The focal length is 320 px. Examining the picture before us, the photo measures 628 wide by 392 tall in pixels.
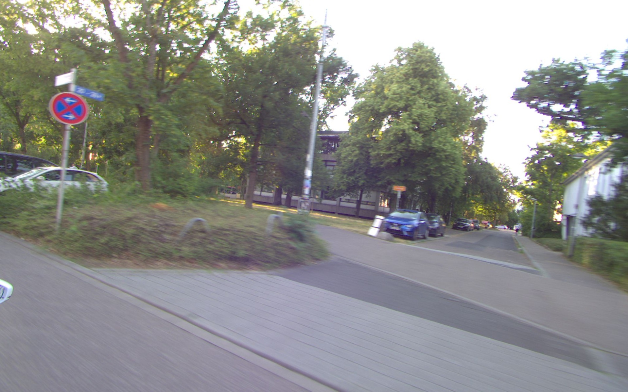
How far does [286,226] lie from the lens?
6.99 m

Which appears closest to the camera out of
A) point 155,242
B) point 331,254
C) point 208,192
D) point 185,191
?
point 155,242

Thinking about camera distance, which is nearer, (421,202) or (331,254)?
(331,254)

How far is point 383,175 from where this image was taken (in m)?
28.8

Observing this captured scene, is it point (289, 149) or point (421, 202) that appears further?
point (421, 202)

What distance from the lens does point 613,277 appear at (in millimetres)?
9238

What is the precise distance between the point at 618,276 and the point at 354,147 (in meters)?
21.3

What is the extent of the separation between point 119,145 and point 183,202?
21.0m

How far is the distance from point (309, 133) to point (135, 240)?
14.8 m

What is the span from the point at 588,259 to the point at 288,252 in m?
12.4

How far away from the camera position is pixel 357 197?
4114 cm

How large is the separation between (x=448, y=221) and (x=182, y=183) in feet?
176

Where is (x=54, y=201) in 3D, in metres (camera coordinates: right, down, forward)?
(-5.87, -0.07, 7.27)

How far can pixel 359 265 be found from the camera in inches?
287

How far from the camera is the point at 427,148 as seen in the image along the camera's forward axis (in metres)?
26.0

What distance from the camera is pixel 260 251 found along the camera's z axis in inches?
248

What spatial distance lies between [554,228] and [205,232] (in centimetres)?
4254

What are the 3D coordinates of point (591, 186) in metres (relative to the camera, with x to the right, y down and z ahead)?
(22.10, -1.45, 25.80)

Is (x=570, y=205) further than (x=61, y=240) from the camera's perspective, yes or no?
Yes

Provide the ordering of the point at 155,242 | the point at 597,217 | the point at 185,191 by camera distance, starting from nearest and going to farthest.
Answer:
the point at 155,242, the point at 185,191, the point at 597,217

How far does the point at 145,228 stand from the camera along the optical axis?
6.13 m

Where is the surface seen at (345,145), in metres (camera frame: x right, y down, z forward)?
(3.10, -5.95, 33.75)

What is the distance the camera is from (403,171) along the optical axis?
1094 inches
